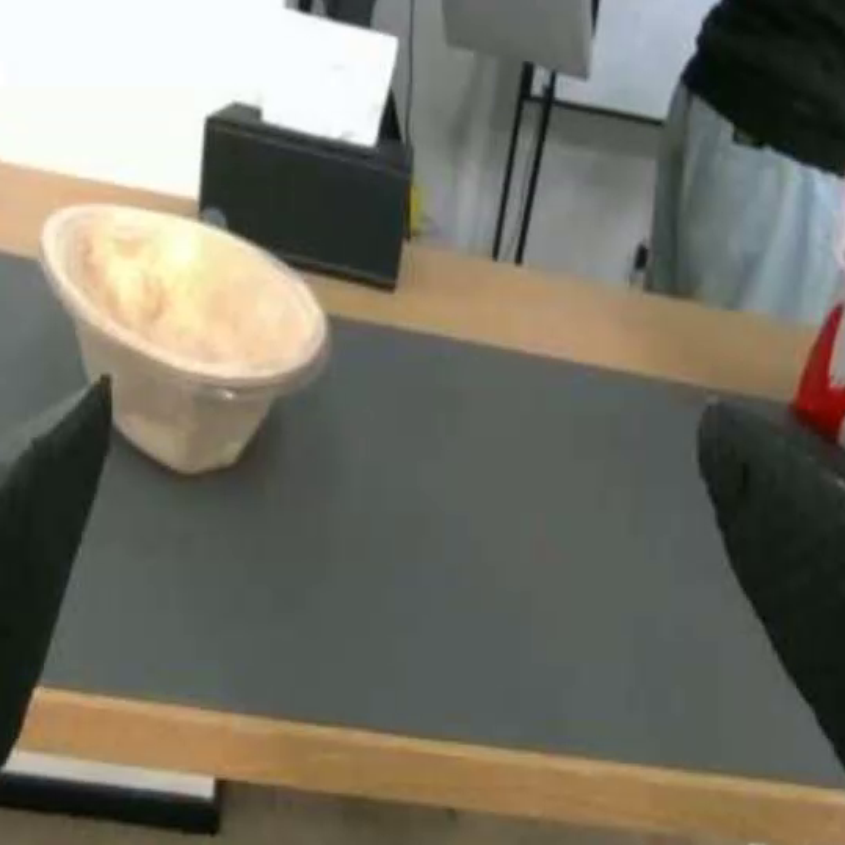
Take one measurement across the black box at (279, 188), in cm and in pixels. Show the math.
Physical size ≈ 19.8 cm
Opposite edges: (202, 169), (408, 220)
Size in pixels = √((408 − 202)² + (220 − 169)²) = 212 px
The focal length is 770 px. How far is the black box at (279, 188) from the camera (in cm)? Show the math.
Distance = focal length × physical size ÷ size in pixels = 770 × 19.8 ÷ 212 = 71.9 cm
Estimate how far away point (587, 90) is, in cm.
302.5
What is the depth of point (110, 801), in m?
1.208
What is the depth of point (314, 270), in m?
0.748
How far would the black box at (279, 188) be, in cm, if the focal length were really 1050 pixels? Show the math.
Distance = focal length × physical size ÷ size in pixels = 1050 × 19.8 ÷ 212 = 98.1 cm
